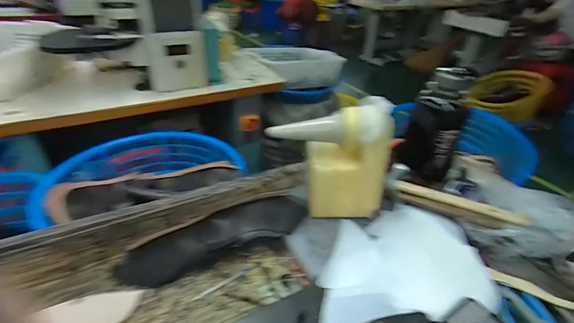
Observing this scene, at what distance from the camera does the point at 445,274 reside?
0.48 meters

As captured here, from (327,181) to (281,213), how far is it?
0.350ft

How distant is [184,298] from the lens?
469mm

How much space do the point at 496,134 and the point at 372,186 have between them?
0.86m

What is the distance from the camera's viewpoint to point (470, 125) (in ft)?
4.02

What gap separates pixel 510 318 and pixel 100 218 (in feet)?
2.05

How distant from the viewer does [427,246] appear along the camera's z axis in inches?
19.93

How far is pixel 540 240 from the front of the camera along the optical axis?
0.51 meters

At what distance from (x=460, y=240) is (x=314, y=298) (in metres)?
0.27

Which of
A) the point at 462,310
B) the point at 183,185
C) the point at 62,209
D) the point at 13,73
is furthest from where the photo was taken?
the point at 13,73

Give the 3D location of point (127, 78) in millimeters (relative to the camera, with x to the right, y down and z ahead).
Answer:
(-635, -330, 1224)

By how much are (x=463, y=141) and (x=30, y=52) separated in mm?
1645

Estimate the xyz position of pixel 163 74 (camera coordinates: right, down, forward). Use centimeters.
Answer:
(-43.9, -30.9, 109.2)

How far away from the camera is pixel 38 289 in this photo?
1.536 feet

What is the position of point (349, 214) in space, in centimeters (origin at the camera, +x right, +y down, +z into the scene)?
(11.4, 9.8, 56.6)

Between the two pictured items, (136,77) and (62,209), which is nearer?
(62,209)

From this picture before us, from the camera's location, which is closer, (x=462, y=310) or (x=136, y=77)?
(x=462, y=310)

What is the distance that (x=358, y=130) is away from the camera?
0.50m

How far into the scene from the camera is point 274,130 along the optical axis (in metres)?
0.56

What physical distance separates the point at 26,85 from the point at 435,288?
130.9cm

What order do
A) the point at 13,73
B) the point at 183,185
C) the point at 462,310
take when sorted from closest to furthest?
1. the point at 462,310
2. the point at 183,185
3. the point at 13,73

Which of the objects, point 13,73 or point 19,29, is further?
point 19,29

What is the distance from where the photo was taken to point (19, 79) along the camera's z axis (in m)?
1.00
